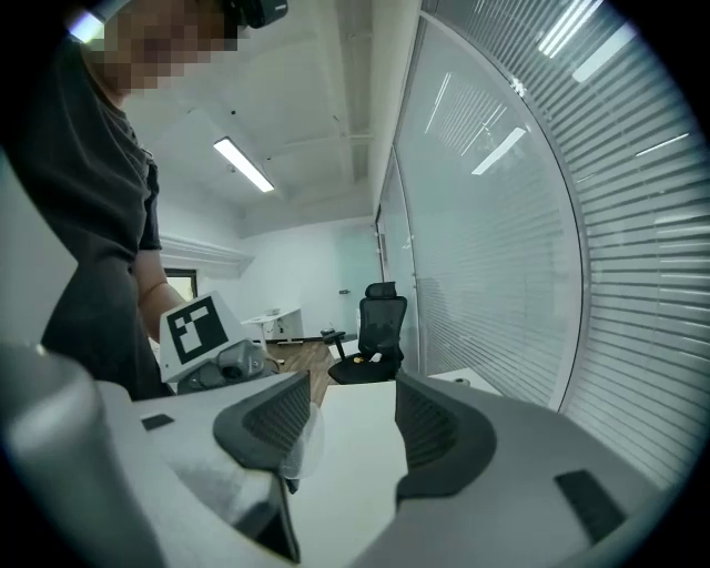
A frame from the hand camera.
Who is nearer to the camera, the ceiling light strip at (x=246, y=164) or point (x=422, y=336)?
Point (x=422, y=336) is nearer.

How far does point (x=240, y=226) lie from the point of view of this shot? Answer in feet.
Point (x=240, y=226) sits about 11.0 feet away.

what is distance of point (x=407, y=276) to the camera
Answer in feet.
About 4.7 feet from the camera.

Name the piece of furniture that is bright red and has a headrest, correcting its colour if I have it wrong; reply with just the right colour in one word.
Black

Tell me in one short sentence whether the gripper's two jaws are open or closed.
The gripper's jaws are open, with a gap between them.

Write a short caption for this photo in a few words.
Gripper's view of a bright office

Taking depth into account, what's the distance between point (x=332, y=233) and the ceiling light strip at (x=246, y=164)? Answer in feet.
Approximately 6.4 feet.

